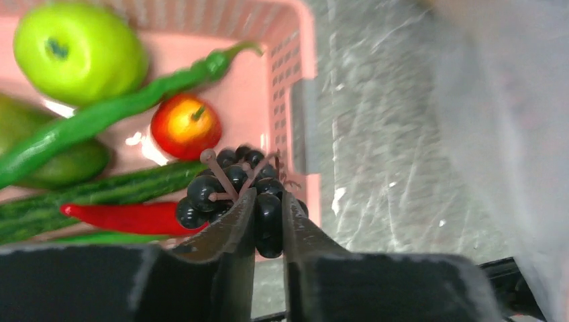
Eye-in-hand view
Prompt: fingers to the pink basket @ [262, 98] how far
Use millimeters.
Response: 178 millimetres

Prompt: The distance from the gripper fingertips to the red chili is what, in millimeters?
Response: 134 millimetres

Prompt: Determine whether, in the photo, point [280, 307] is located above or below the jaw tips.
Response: below

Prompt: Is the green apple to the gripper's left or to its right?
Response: left

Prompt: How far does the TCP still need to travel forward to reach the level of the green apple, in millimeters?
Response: 93 millimetres

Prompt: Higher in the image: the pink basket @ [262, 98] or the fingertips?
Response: the pink basket @ [262, 98]

